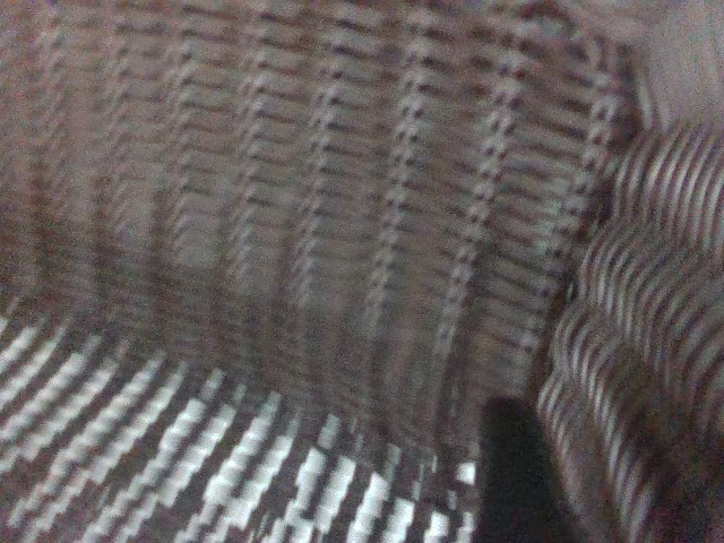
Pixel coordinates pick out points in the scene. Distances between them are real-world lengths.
line length the point at (500, 459) to the point at (524, 467) = 4mm
camera-to-point at (496, 501) distance = 91mm
the point at (540, 488) depth (from camera) = 94mm
camera-to-point at (524, 467) distance = 99mm
3D dist the point at (496, 501) to the point at (540, 488) = 7mm
